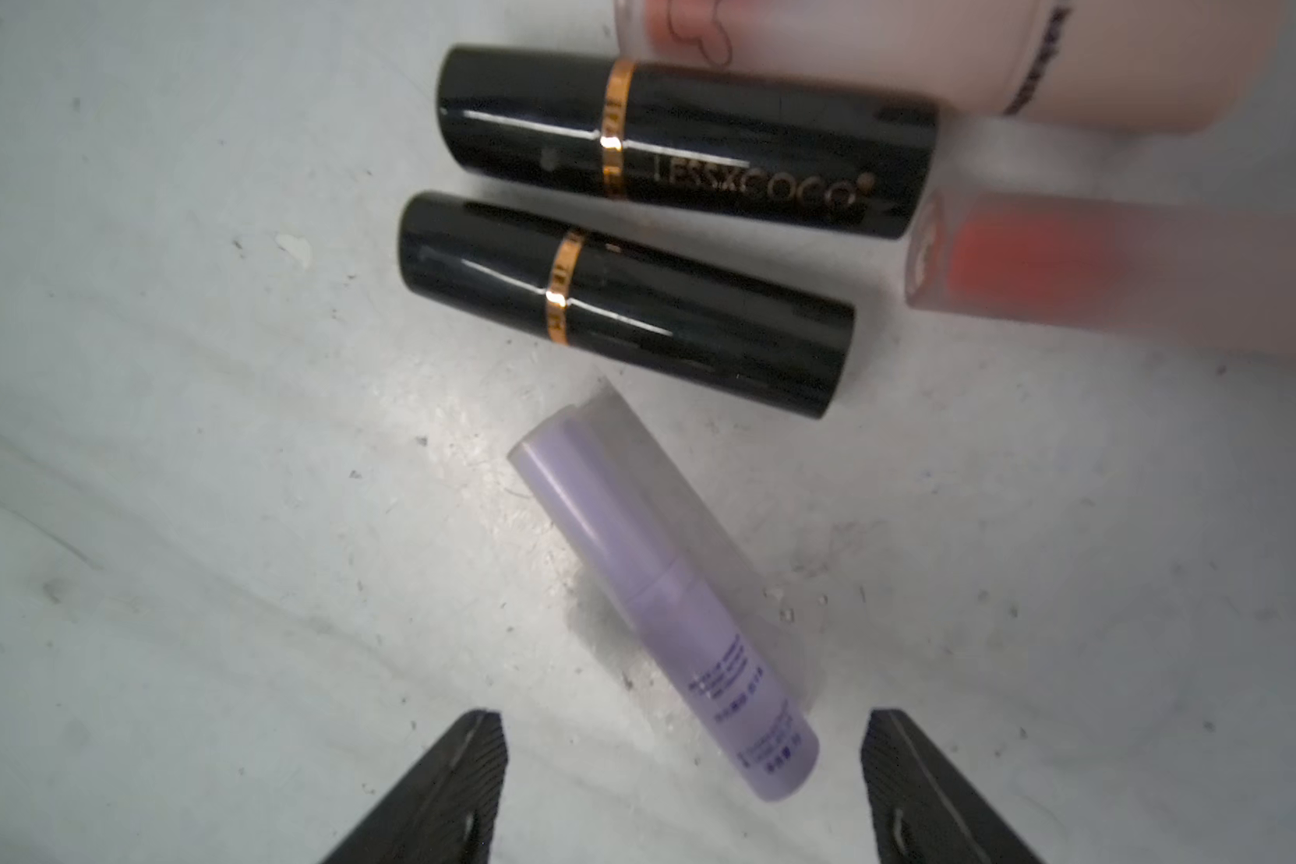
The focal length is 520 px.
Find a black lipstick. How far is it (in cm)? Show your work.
Pixel: (623, 130)
Endpoints: (438, 107), (926, 170)
Span in the image = √((926 − 438)² + (170 − 107)²) = 492 px
Real span ≈ 7.8 cm
Depth = focal length × real span / span in the image = 520 × 7.8 / 492 = 8.2 cm
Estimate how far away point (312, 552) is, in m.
0.125
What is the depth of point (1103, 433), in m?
0.096
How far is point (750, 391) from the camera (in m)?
0.090
